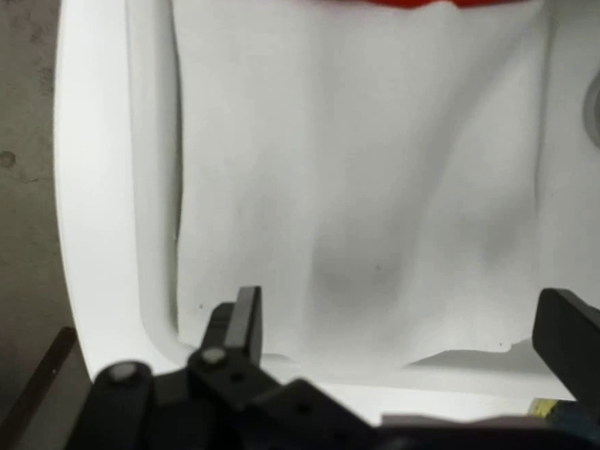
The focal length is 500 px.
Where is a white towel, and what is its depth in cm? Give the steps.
Pixel: (360, 103)
Edge pixels: (182, 185), (535, 185)
Size in the image = 535 - 182 = 353 px
Actual size ≈ 14.0 cm
Depth = focal length * actual size / size in the image = 500 * 14.0 / 353 = 19.8 cm
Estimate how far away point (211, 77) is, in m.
0.191
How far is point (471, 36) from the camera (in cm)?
17.2
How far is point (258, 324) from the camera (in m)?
0.138
